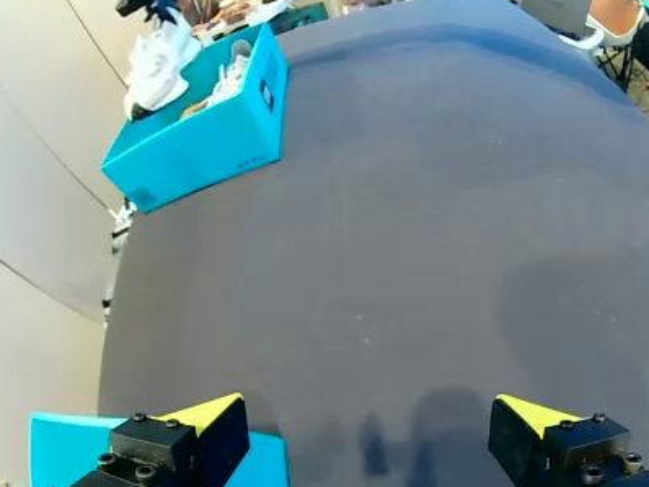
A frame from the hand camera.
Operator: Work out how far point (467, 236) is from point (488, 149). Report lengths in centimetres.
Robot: 15.4
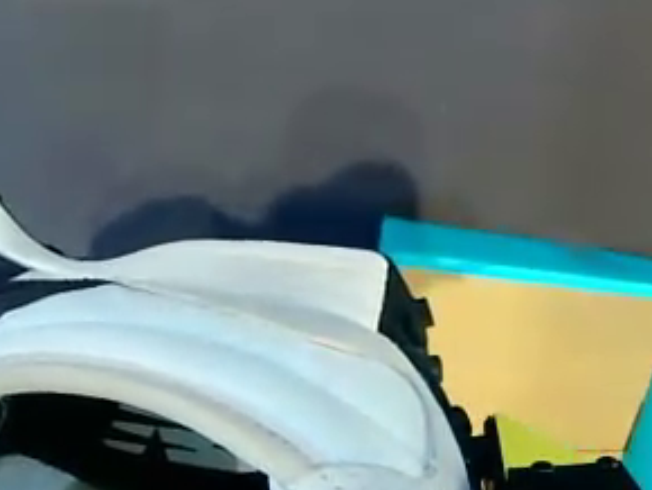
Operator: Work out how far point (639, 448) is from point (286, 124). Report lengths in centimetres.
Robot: 46.8
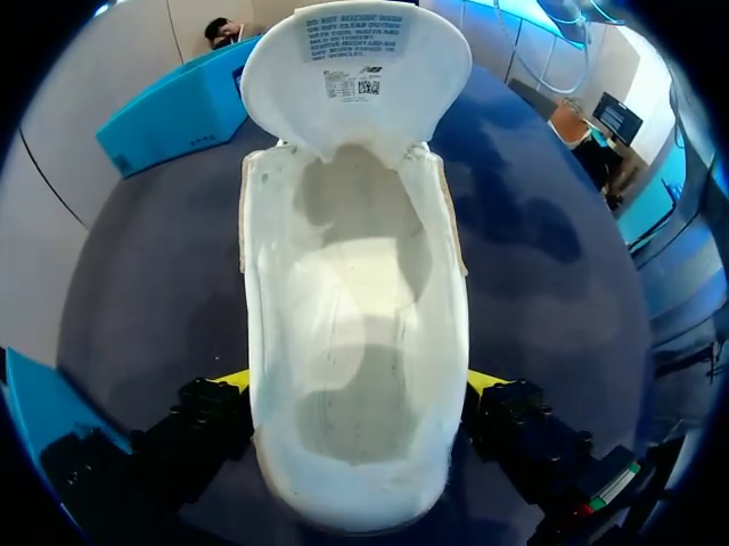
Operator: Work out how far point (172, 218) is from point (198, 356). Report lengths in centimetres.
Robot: 17.8
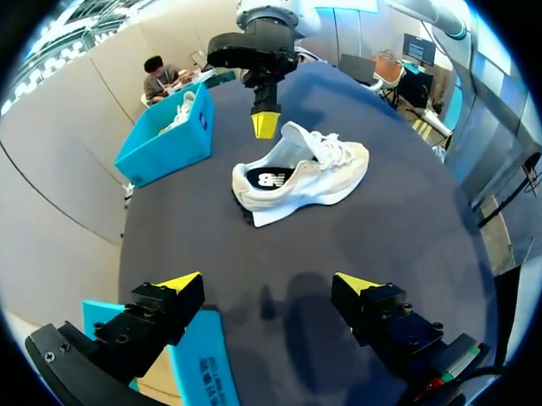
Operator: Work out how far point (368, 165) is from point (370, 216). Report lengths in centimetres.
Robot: 13.4
